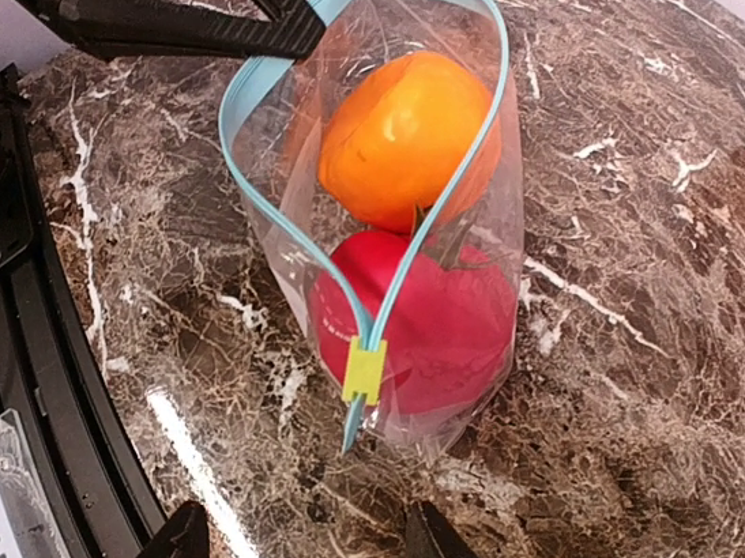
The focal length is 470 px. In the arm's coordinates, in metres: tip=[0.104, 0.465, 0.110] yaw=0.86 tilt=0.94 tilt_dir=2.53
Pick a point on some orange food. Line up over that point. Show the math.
Orange food: at (402, 134)
Going straight down, the gripper lands at: (339, 520)
Offset right in the picture ≈ 0.031 m
Offset up in the picture ≈ 0.114 m
Picture right, in the arm's axes = (cos(yaw), sin(yaw)) = (cos(0.86), sin(0.86)) = (0.652, 0.758)
Picture up, in the arm's axes = (-sin(yaw), cos(yaw)) = (-0.758, 0.652)
Move = offset right × picture right + offset up × picture up = 0.031 × (0.652, 0.758) + 0.114 × (-0.758, 0.652) = (-0.066, 0.098) m
Target = tip + move = (0.104, 0.465) + (-0.066, 0.098) = (0.038, 0.563) m
Distance to move = √((-0.066)² + 0.098²) = 0.118 m
Already lined up (within 0.02 m)? 0.118 ≥ 0.02, so no
